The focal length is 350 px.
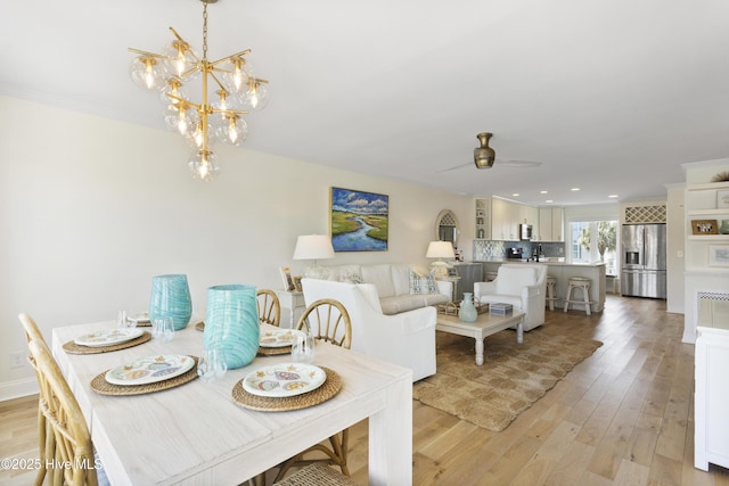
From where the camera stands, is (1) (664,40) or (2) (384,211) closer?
(1) (664,40)

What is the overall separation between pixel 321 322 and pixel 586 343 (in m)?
3.39

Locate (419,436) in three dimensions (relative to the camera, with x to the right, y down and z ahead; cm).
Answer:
(36, 126, 230)

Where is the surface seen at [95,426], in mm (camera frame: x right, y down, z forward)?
(-740, 503, 974)

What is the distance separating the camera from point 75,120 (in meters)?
2.93

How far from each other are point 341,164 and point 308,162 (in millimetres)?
477

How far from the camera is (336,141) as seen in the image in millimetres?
3881

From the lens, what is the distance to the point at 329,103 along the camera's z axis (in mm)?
2836

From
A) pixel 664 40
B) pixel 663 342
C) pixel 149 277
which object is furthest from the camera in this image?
pixel 663 342

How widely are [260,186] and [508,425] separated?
3.42 meters

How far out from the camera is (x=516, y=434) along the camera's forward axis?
2322mm

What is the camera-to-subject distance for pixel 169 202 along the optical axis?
11.3ft

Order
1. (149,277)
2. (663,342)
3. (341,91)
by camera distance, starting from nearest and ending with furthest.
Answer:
(341,91), (149,277), (663,342)

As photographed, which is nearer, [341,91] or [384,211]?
[341,91]

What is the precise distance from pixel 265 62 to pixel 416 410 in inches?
103

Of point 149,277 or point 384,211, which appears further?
point 384,211

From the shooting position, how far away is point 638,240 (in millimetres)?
7887

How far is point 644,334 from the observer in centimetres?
489

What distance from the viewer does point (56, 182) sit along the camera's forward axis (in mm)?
2840

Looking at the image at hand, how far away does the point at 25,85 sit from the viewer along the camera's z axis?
102 inches

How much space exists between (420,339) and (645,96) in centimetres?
255

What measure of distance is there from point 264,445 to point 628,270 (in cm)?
952

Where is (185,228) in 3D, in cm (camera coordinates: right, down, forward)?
(-180, -15, 355)
